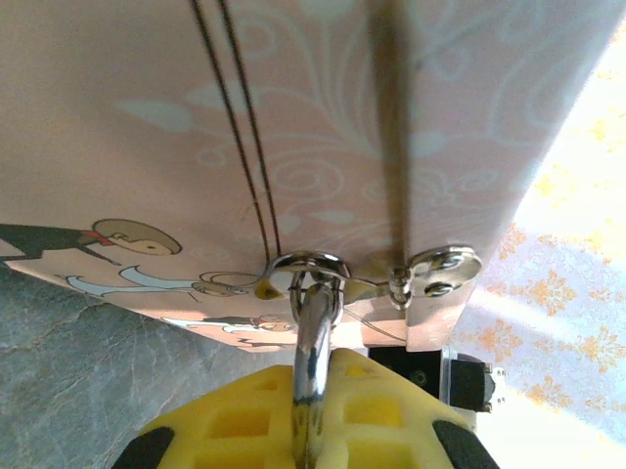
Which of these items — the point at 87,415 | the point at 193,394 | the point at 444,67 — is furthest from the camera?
the point at 193,394

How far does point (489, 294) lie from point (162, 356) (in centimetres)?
47.8

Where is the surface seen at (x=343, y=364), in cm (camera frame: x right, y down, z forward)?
(0.8, 2.8, 8.4)

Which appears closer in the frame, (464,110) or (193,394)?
(464,110)

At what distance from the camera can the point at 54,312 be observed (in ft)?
0.355

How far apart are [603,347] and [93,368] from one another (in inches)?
23.03

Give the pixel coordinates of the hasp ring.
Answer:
(308, 264)

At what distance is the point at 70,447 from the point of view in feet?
0.378

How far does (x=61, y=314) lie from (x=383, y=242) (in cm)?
9.9

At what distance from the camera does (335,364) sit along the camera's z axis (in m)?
0.084

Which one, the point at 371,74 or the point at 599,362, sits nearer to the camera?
the point at 371,74

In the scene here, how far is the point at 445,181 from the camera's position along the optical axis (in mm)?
46

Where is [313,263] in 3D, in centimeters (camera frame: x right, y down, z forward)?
(0.1, 0.5, 6.6)

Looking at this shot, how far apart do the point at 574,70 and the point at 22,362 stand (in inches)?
5.02

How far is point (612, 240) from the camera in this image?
486 mm

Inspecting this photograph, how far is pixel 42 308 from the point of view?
0.343 ft

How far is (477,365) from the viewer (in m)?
0.189

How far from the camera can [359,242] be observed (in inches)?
2.43
